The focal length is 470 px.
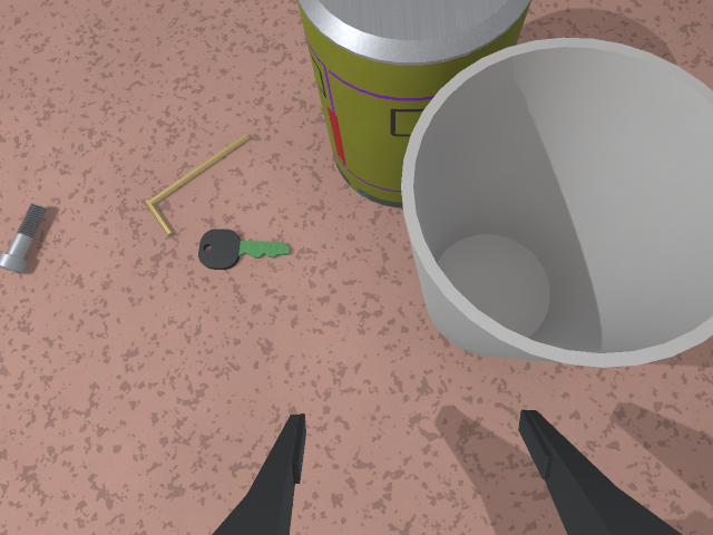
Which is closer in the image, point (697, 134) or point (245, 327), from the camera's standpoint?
point (697, 134)

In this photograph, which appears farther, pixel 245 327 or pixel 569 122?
pixel 245 327

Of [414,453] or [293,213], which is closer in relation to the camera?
[414,453]

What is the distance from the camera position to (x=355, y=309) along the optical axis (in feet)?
0.722

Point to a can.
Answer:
[393, 73]

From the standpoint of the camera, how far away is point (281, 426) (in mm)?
208

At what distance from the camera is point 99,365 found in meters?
0.221

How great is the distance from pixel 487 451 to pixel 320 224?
0.129 metres

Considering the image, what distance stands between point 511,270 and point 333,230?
0.286ft

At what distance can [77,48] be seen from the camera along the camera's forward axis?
275 mm

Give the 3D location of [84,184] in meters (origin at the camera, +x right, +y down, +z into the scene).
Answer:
(-0.146, -0.044, 0.249)

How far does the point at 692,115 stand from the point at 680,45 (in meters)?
0.172

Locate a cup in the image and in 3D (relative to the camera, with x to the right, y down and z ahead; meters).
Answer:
(566, 205), at (0.081, -0.024, 0.179)

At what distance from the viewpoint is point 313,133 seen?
248 millimetres

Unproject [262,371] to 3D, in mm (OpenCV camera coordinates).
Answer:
(-43, 48, 215)

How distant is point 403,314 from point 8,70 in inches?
10.71

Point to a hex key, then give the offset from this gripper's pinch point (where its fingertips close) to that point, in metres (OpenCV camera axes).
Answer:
(186, 180), offset (-0.106, -0.093, 0.099)

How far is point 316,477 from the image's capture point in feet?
0.659

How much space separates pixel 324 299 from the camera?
222 millimetres

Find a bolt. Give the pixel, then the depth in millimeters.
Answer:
[22,240], 233 millimeters

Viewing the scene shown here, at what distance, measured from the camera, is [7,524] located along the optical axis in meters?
0.204
